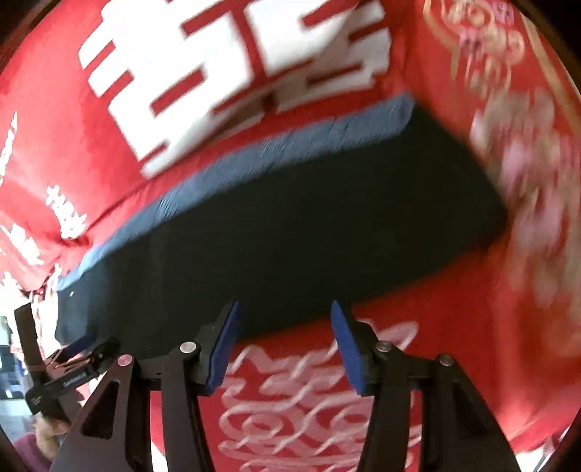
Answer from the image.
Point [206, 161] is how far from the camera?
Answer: 22.6 cm
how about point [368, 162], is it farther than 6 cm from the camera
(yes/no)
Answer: yes
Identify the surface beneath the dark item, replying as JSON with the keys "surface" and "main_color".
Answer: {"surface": "patterned fabric", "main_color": "red"}
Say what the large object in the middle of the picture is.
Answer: It is a piece of dark, folded cloth with a bluish strip along its upper edge.
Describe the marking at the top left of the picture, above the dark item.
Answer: It is a bold, blocky white geometric design on a red background.
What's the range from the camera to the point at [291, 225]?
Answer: 15.3 cm
